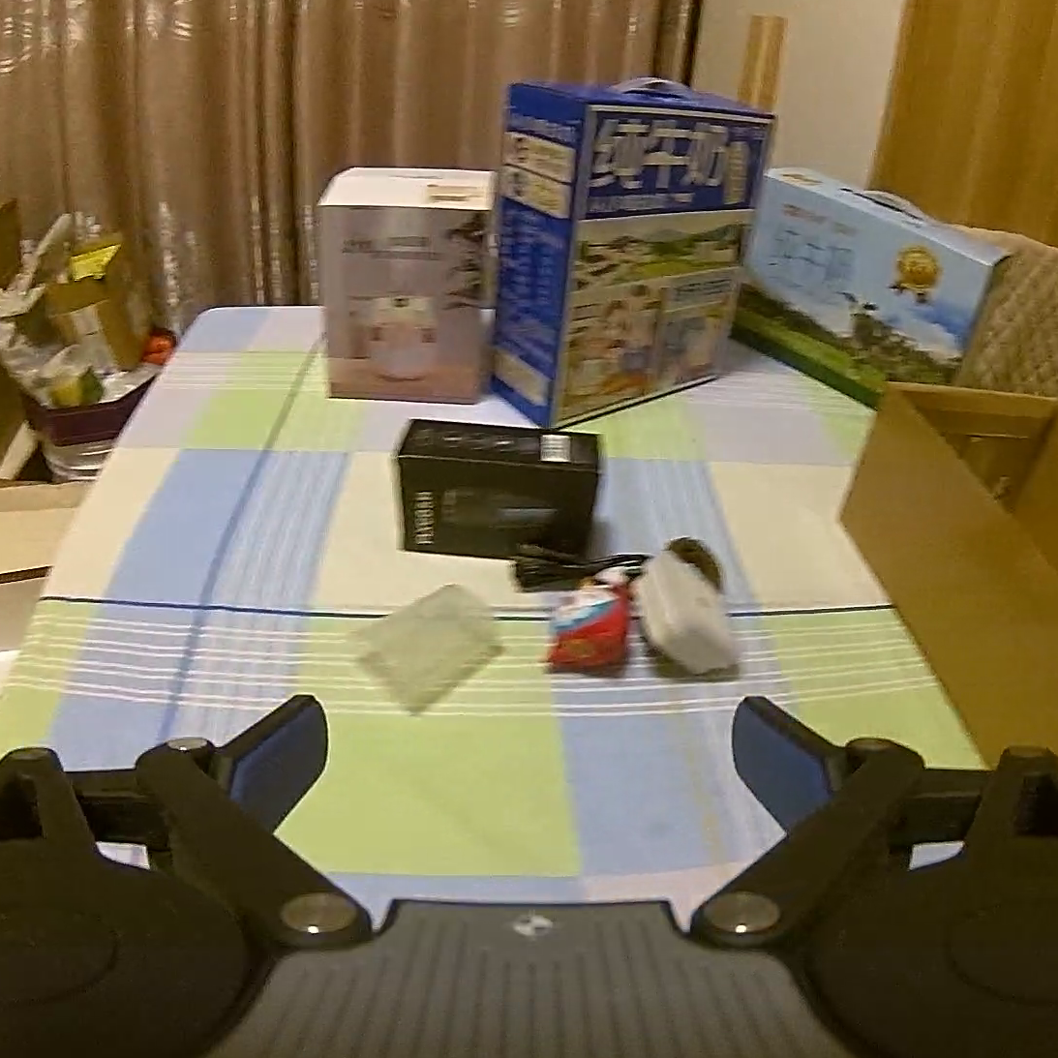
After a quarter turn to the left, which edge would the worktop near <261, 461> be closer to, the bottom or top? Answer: bottom
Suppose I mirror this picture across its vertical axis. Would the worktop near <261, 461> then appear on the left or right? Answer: right
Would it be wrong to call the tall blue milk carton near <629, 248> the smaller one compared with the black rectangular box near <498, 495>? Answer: yes
